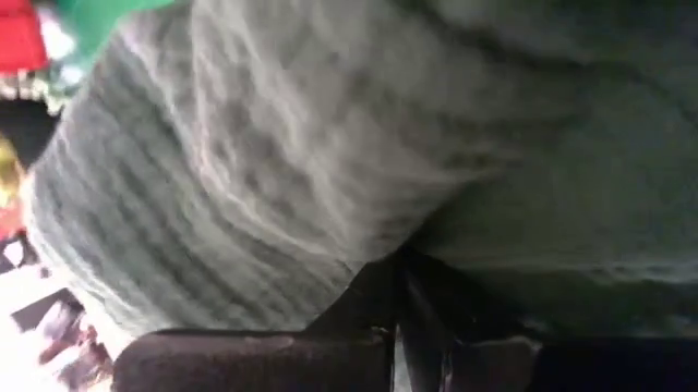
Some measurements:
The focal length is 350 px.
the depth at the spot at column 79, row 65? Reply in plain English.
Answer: The spot at column 79, row 65 is at a depth of 0.259 m.
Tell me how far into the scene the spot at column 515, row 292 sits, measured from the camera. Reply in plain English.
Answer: The distance between the camera and the spot at column 515, row 292 comes out to 0.088 m.
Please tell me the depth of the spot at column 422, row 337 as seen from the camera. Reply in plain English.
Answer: From the viewpoint of this photo, the spot at column 422, row 337 is 0.074 m away.
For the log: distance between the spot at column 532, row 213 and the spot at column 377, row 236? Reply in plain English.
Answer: From the spot at column 532, row 213 to the spot at column 377, row 236 it is 0.037 m.
